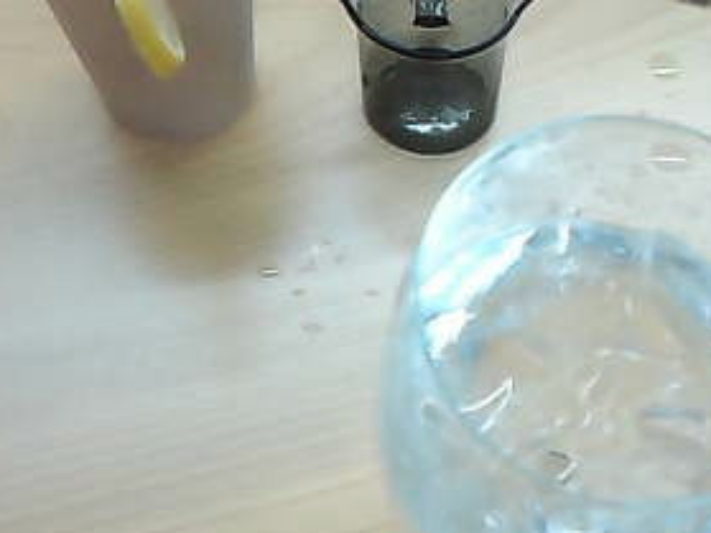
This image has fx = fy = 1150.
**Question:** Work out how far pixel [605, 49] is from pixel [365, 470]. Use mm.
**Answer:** ~189 mm

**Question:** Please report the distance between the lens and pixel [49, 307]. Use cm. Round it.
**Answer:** Roughly 39 cm from the viewpoint.

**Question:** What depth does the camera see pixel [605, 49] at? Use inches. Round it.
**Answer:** 17 in, roughly.

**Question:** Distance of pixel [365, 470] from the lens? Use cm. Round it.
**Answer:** 36 cm.

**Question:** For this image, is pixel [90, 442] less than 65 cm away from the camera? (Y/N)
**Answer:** Y.

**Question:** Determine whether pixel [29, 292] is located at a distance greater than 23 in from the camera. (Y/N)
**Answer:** N.

